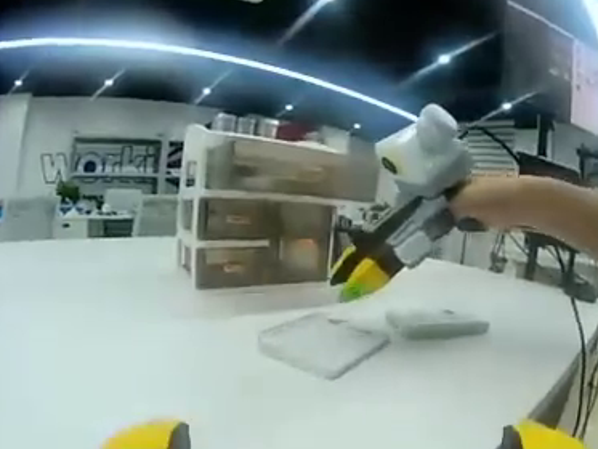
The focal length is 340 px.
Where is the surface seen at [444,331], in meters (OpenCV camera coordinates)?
(0.167, 0.122, 0.351)

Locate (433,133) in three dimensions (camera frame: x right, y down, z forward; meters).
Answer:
(0.118, -0.085, 0.281)

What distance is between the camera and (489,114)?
429.8cm

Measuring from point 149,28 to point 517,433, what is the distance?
3900 millimetres

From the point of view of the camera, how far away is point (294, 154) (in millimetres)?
485

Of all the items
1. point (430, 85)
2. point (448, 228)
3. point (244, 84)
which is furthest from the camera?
point (244, 84)

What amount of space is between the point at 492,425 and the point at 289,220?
0.411 meters

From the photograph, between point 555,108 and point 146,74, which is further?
point 146,74

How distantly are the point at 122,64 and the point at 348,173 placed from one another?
452.0cm

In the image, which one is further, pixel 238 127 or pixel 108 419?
pixel 238 127

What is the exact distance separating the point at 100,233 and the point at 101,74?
2.665m

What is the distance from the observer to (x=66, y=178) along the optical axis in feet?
13.539

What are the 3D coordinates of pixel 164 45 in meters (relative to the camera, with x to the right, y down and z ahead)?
(-1.518, -1.974, 3.139)

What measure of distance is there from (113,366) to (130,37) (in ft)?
12.861

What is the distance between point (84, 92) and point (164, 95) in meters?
1.339

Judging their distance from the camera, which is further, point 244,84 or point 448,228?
point 244,84

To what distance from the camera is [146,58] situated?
361.8 cm

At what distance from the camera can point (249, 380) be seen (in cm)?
23.7

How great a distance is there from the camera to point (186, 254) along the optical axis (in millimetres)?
537

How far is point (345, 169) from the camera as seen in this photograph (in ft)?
1.511

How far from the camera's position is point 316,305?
458mm

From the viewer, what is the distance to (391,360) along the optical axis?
0.285 meters

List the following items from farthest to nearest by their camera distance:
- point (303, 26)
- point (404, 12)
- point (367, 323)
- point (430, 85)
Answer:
point (430, 85) → point (303, 26) → point (404, 12) → point (367, 323)
